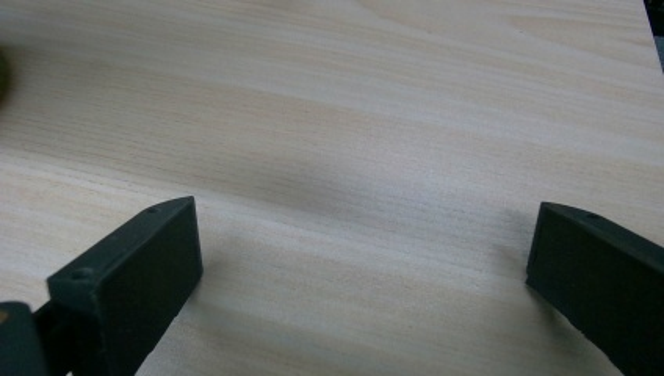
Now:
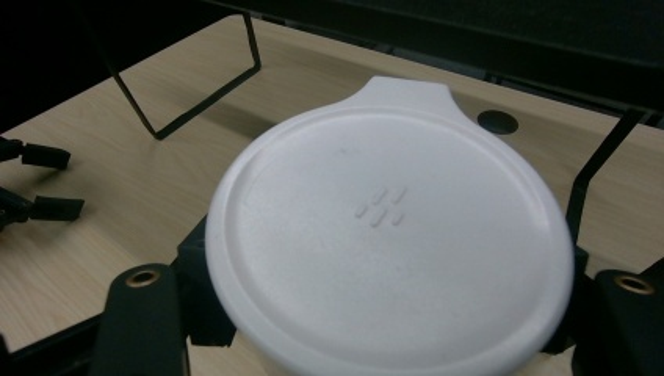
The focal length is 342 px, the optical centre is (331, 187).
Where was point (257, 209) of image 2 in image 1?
out of view
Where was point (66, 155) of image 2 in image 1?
out of view
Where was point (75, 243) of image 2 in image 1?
out of view
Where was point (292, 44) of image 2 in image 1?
out of view
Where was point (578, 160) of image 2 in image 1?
out of view
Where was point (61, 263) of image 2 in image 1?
out of view
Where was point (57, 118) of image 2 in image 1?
out of view
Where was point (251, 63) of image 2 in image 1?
out of view
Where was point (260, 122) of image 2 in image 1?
out of view
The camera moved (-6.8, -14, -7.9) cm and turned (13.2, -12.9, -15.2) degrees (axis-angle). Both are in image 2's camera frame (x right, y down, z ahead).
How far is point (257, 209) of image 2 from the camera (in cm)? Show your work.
Same point in image 1: out of view, so can't triangulate
Depth by eye ≈ 7.5 cm
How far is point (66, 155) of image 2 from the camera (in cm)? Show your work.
Same point in image 1: out of view, so can't triangulate
Depth by eye ≈ 40.2 cm
